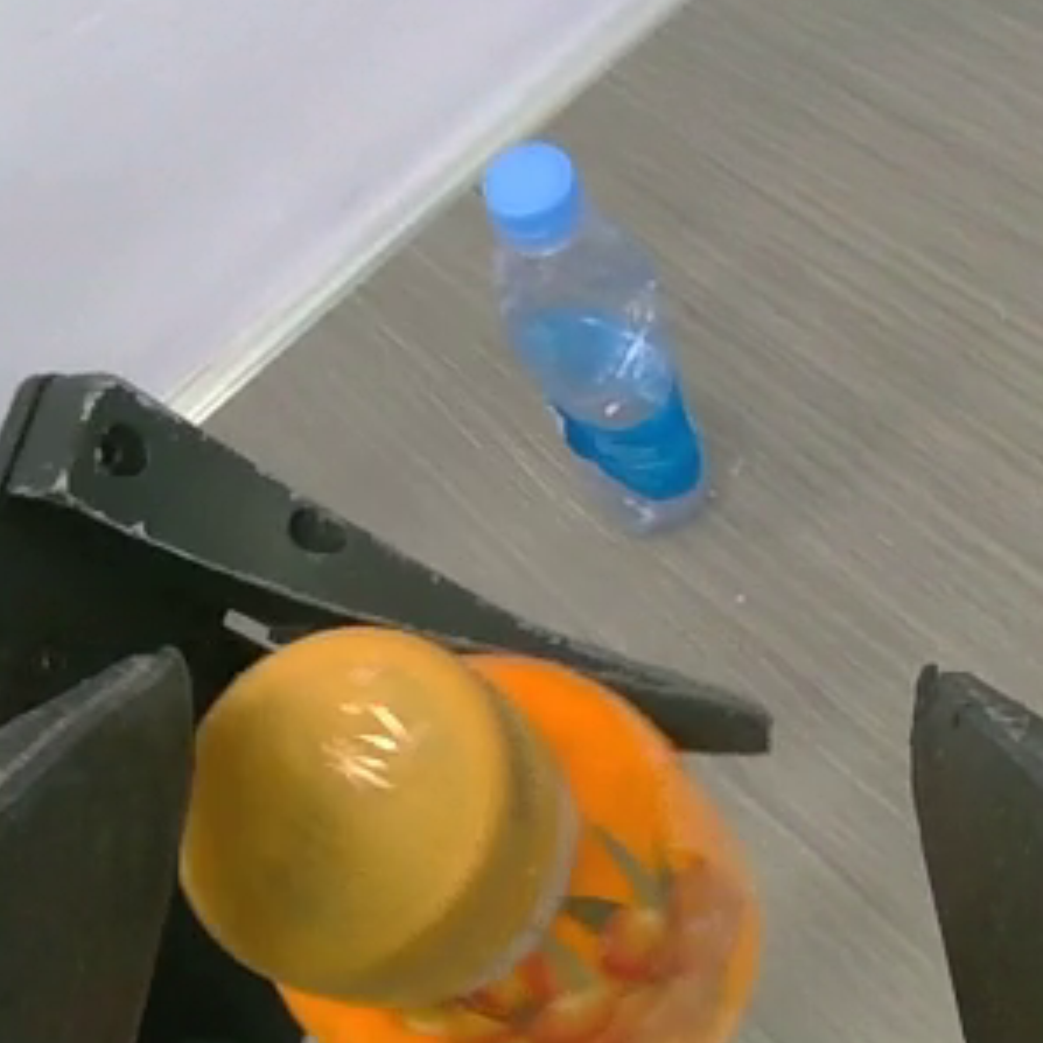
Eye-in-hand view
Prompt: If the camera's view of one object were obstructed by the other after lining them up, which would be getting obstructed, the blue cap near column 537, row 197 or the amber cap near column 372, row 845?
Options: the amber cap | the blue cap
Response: the blue cap

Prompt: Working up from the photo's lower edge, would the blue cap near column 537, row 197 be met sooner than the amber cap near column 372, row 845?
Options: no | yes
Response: no

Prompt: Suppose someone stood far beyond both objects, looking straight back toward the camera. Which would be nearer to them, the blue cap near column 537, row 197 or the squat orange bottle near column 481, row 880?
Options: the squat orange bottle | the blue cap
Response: the blue cap

